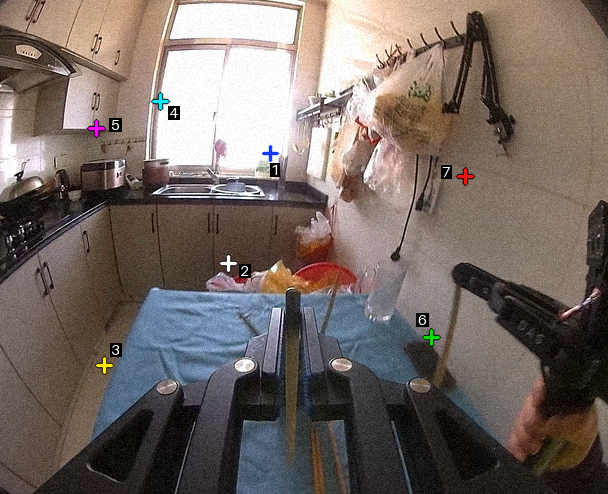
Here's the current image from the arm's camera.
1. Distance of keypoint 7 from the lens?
1.9 feet.
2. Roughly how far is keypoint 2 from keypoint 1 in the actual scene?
~3.3 feet
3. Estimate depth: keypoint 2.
Roughly 5.3 feet from the viewpoint.
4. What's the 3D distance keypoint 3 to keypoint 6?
Around 5.2 feet, point to point.
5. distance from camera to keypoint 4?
I'd say 5.3 feet.
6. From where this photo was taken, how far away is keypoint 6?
Looks like 2.3 feet.
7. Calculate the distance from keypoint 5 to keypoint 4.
Around 2.0 feet.
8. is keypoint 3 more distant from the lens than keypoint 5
No
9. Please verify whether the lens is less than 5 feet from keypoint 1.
No
